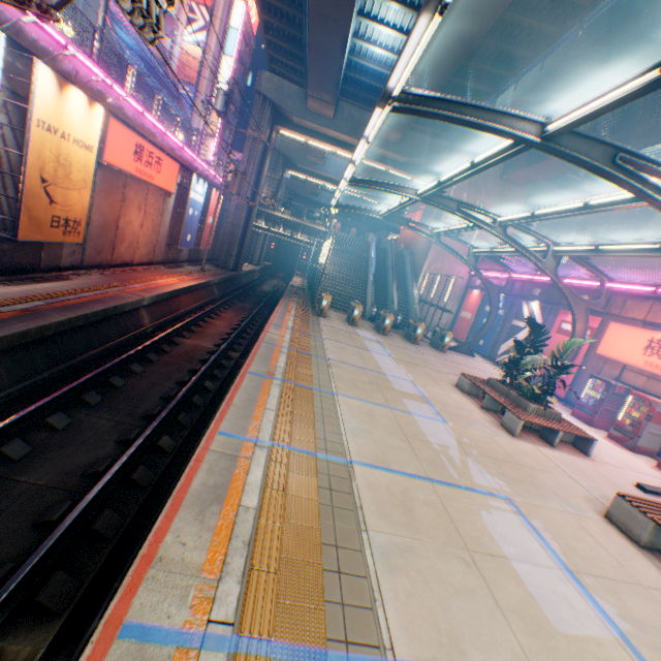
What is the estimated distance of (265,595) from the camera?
10.6 feet

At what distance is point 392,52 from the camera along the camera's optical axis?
18.6 meters

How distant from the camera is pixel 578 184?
85.8 feet

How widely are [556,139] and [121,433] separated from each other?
10.6 metres

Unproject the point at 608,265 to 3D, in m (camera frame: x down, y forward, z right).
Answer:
(-3.17, 16.25, 13.69)

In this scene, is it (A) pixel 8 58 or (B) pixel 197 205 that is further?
(B) pixel 197 205

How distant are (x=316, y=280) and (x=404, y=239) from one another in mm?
15018

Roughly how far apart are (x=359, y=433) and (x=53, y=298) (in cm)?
915

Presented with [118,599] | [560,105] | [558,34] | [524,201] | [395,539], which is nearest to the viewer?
[118,599]

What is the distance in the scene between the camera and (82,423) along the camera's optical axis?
6.59 m

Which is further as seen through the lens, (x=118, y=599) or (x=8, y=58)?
(x=8, y=58)

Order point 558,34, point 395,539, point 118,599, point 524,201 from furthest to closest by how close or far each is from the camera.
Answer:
1. point 524,201
2. point 558,34
3. point 395,539
4. point 118,599

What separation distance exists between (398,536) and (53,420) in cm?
649

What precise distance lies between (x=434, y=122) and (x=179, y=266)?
71.5 feet

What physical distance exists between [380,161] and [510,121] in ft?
79.6

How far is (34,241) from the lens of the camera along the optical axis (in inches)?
364

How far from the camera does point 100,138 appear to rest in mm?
11586

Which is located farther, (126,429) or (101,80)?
(101,80)

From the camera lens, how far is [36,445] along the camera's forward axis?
18.8 feet

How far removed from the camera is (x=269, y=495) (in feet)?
14.8

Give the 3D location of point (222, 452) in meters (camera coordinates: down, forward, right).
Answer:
(1.89, 5.12, -1.67)

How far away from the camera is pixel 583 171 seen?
82.4ft

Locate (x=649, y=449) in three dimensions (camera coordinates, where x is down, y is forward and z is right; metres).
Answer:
(4.35, 12.05, 11.62)
